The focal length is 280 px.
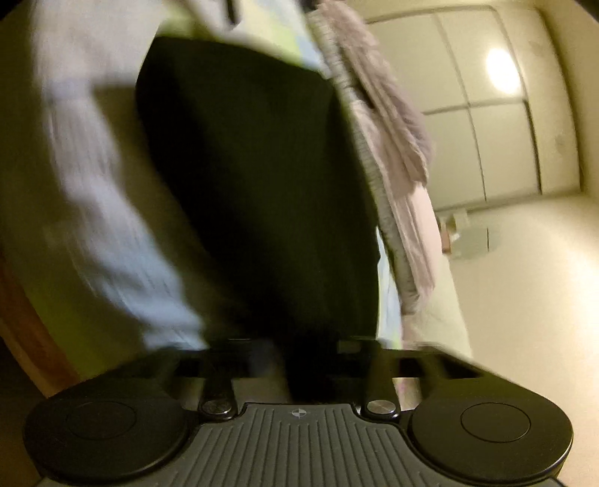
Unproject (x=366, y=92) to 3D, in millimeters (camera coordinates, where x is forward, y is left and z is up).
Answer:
(714, -213, 490)

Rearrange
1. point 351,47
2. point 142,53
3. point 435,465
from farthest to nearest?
point 351,47 → point 142,53 → point 435,465

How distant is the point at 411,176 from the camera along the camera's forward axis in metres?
0.76

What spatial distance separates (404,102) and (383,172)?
231 millimetres

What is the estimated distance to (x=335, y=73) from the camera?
2.247 feet

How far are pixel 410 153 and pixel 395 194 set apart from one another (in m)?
0.14

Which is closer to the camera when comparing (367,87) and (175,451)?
(175,451)

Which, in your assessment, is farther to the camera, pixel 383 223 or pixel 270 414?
pixel 383 223

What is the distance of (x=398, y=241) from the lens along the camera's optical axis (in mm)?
846

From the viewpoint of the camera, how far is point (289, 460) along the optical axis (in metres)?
0.04

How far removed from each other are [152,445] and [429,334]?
1.09m

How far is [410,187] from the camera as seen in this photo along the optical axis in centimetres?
77.2

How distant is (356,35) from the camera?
62.2 centimetres

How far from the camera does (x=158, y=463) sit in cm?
3.7

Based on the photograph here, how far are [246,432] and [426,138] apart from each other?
885mm

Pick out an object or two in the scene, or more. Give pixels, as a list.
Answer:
- garment [262,187]

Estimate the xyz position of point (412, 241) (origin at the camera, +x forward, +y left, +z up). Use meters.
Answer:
(0.824, -0.369, 0.043)

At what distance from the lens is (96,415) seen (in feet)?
0.14
